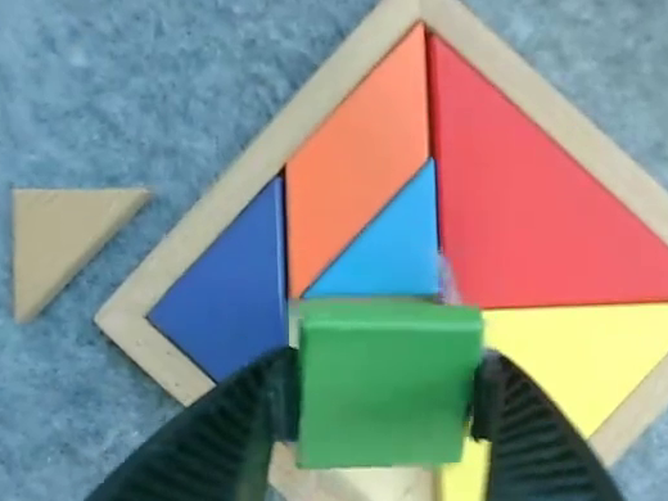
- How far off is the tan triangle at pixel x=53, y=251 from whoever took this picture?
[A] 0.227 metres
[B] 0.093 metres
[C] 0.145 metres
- [C] 0.145 metres
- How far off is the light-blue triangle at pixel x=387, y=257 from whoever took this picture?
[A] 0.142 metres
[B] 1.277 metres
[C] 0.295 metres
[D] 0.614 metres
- [A] 0.142 metres
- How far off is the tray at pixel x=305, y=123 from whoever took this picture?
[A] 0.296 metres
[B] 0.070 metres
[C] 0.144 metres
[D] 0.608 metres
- [C] 0.144 metres
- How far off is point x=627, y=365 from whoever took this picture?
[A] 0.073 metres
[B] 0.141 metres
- [B] 0.141 metres
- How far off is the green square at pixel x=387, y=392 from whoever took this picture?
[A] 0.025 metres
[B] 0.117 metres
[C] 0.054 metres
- [B] 0.117 metres
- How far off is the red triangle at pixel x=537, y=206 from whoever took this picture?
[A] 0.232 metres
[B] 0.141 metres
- [B] 0.141 metres
